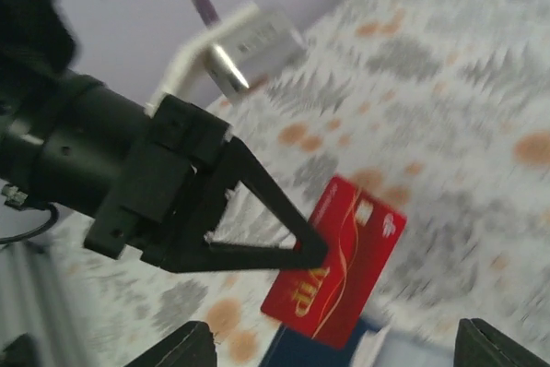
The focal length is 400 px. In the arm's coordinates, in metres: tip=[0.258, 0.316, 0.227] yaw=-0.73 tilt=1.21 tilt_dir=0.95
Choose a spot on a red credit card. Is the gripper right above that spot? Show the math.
Red credit card: pixel (317, 298)
Where the gripper would land: below the image
Offset right in the image: about -0.042 m
Offset up in the image: about 0.067 m
Image right, in the arm's axes = (cos(yaw), sin(yaw)) = (cos(-0.73), sin(-0.73)) = (0.745, -0.667)
Image up, in the arm's axes = (-sin(yaw), cos(yaw)) = (0.667, 0.745)
Move = offset right * image right + offset up * image up = -0.042 * (0.745, -0.667) + 0.067 * (0.667, 0.745) = (0.013, 0.078) m
Goal = tip + move = (0.258, 0.316) + (0.013, 0.078) = (0.271, 0.394) m
Distance to move = sqrt(0.013^2 + 0.078^2) = 0.079 m
Lined up (within 0.02 m)? 0.079 >= 0.02, so no
